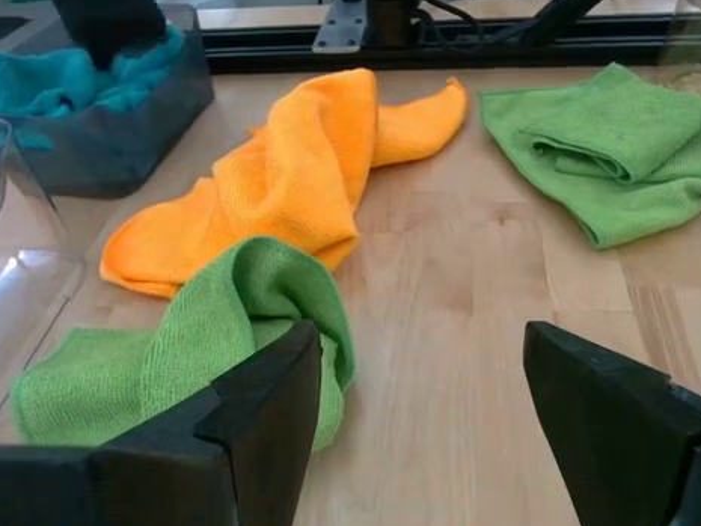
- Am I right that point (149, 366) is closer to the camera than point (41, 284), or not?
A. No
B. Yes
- B
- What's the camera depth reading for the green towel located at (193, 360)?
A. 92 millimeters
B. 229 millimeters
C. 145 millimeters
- B
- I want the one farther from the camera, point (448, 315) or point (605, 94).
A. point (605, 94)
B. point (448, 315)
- A
